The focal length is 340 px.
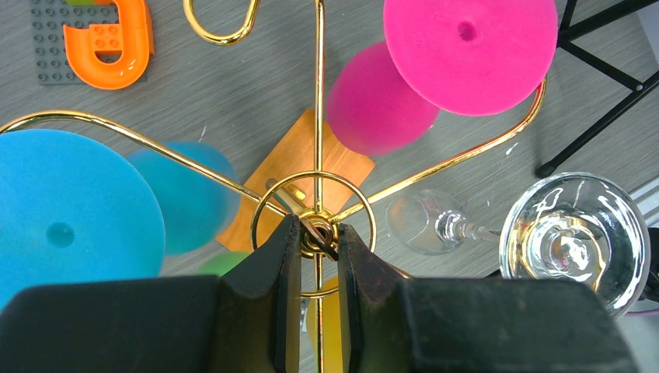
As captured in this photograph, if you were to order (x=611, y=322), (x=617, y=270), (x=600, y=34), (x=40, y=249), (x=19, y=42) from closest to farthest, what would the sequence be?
(x=611, y=322), (x=40, y=249), (x=617, y=270), (x=19, y=42), (x=600, y=34)

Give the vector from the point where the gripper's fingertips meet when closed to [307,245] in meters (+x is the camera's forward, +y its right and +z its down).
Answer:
(0.002, -0.007, 0.008)

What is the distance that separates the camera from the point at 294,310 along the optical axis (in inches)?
3.59

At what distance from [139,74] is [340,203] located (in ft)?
0.998

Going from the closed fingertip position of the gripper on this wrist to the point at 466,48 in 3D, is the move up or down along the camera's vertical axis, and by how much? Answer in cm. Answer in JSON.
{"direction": "up", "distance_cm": 7.7}

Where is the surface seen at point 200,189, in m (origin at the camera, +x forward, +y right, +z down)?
(0.218, -0.084, 0.001)

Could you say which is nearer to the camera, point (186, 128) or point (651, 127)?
point (186, 128)

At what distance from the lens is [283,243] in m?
0.107

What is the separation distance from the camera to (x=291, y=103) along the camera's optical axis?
1.523 ft

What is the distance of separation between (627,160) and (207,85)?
2.131 feet

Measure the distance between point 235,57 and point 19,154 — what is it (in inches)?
14.99

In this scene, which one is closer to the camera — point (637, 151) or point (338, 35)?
point (338, 35)

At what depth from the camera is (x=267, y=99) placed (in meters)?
0.460

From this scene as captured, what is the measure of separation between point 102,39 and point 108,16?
33 millimetres

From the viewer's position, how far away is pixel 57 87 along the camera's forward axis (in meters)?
0.429

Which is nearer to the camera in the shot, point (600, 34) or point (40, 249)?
point (40, 249)

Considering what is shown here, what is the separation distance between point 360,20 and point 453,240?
34.2cm

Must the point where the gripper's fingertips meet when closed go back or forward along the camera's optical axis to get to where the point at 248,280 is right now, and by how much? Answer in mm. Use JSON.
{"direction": "back", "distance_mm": 71}

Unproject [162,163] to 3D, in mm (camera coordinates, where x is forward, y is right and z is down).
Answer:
(204, -102, -15)

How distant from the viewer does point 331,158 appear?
1.485 feet

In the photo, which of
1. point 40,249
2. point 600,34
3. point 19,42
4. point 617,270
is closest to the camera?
point 40,249

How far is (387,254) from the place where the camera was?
1.593ft

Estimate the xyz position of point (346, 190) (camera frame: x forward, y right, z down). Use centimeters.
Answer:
(45.7, 2.4, 0.5)

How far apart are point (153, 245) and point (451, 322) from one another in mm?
116

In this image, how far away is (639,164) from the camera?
0.530 metres

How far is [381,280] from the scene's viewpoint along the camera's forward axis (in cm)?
7.9

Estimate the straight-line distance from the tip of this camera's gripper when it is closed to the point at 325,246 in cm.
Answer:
0.9
